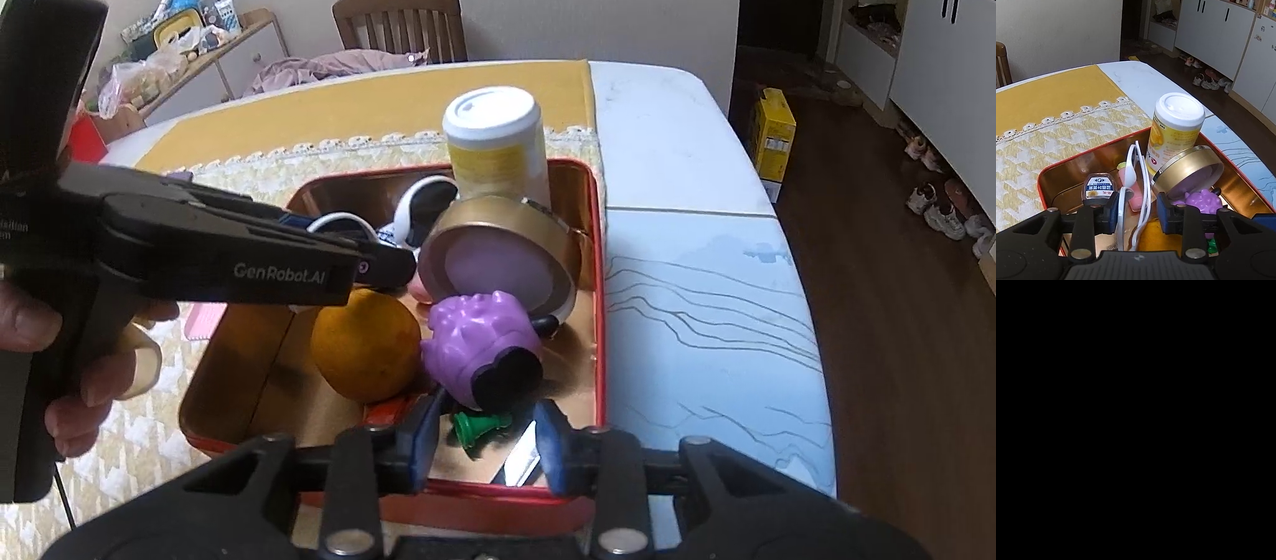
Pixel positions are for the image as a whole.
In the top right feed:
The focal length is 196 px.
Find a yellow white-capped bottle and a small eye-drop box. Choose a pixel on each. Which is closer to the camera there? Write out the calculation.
Yellow white-capped bottle: pixel (1174, 132), depth ~ 16.1 cm
Small eye-drop box: pixel (1099, 185), depth ~ 20.6 cm
Comparison: 16.1 < 20.6
Closer to the camera: yellow white-capped bottle
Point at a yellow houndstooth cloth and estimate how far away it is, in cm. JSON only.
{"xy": [997, 159], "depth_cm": 24.1}
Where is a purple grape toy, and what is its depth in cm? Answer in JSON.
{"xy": [1203, 200], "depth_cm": 17.3}
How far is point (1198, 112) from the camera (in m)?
0.16
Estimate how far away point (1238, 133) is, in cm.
150.3
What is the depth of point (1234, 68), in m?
1.70
